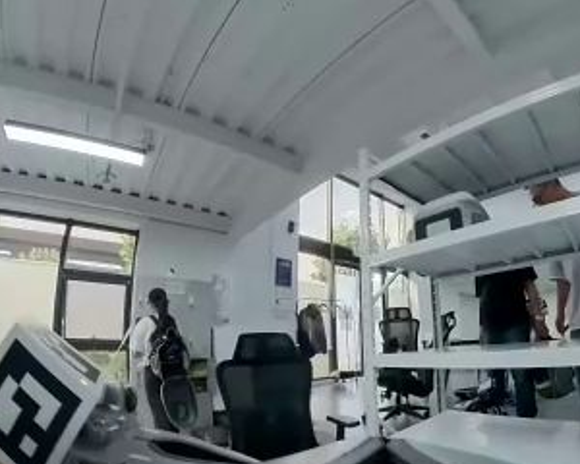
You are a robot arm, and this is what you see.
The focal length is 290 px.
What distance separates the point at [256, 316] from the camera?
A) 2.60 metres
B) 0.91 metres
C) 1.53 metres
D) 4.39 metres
D)
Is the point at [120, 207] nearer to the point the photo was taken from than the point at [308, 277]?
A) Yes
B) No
A)
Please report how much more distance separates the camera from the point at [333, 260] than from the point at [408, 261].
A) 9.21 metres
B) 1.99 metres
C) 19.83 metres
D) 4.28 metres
D)
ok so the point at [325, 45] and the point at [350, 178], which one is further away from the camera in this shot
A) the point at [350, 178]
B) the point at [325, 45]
A)
